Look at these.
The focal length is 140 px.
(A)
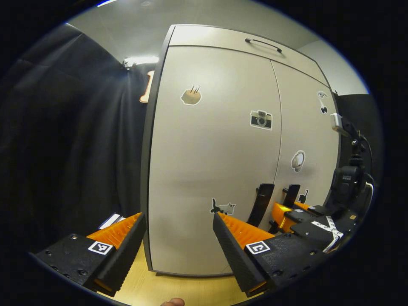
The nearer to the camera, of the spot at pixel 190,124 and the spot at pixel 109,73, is the spot at pixel 190,124.
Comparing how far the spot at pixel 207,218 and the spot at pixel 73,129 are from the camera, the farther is the spot at pixel 73,129.
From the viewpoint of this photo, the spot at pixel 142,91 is 85.6 centimetres away.
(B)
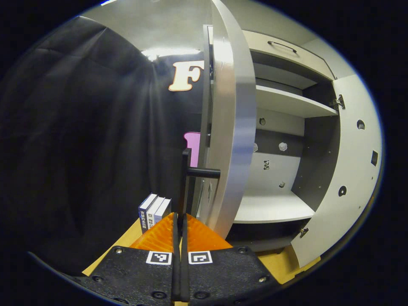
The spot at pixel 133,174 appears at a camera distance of 39.6 centimetres.
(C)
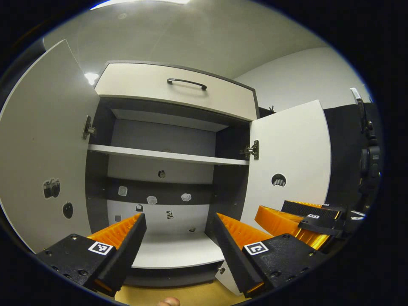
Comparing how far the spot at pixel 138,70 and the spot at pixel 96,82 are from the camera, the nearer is the spot at pixel 96,82.
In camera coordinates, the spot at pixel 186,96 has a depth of 20.1 centimetres.
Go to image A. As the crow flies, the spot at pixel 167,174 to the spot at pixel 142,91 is 93.0 centimetres.
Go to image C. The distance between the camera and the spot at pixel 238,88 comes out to 25.6 centimetres.
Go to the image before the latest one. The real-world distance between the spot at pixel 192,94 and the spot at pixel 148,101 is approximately 15.3 centimetres.
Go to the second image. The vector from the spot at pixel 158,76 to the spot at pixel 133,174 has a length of 40.0 centimetres.
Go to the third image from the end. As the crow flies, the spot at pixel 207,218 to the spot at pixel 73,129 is 75.7 centimetres.
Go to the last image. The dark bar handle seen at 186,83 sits 20.7 centimetres from the camera.
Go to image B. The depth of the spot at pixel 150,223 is 21.3 centimetres.
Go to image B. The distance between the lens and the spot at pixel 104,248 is 29.1 centimetres.
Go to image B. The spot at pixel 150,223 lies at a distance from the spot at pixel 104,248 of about 38.9 centimetres.
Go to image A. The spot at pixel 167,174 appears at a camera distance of 23.4 centimetres.
